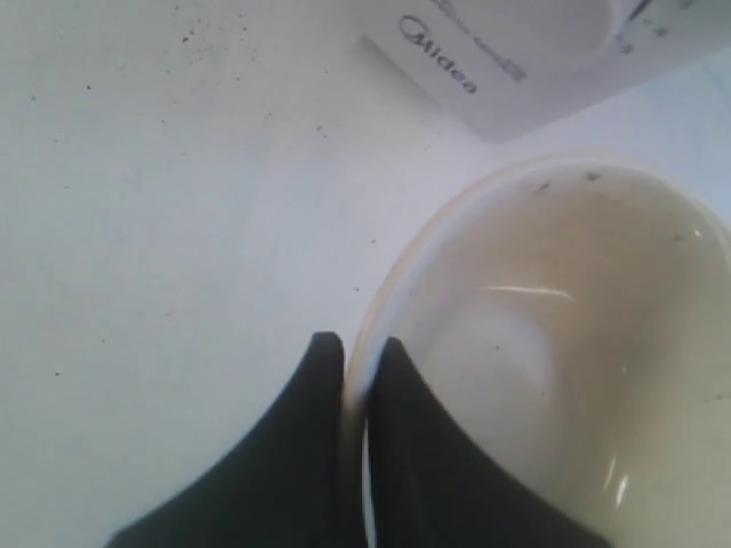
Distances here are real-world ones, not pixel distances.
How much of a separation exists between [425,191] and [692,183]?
5.58 inches

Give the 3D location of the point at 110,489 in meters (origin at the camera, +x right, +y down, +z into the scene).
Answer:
(-0.086, 0.082, 0.193)

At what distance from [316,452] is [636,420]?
0.12m

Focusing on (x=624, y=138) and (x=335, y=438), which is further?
(x=624, y=138)

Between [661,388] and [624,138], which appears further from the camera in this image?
[624,138]

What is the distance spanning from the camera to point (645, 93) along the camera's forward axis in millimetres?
281

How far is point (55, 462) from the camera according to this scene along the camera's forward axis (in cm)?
19.1

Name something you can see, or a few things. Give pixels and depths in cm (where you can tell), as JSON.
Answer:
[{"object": "microwave", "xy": [479, 81]}, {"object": "cream bowl", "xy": [547, 343], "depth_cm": 16.5}]

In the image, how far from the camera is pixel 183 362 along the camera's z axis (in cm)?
20.6

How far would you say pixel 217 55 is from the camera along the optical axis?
0.742ft

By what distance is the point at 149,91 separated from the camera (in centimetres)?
21.7

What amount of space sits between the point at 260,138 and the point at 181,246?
0.05 m

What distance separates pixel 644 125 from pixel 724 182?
0.05 m

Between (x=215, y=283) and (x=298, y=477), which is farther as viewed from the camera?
(x=215, y=283)

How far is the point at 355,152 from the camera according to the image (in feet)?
0.77

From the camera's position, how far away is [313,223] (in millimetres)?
227

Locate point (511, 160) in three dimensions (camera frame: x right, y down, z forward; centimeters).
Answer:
(6.7, -4.1, 25.7)

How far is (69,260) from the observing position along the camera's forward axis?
202mm
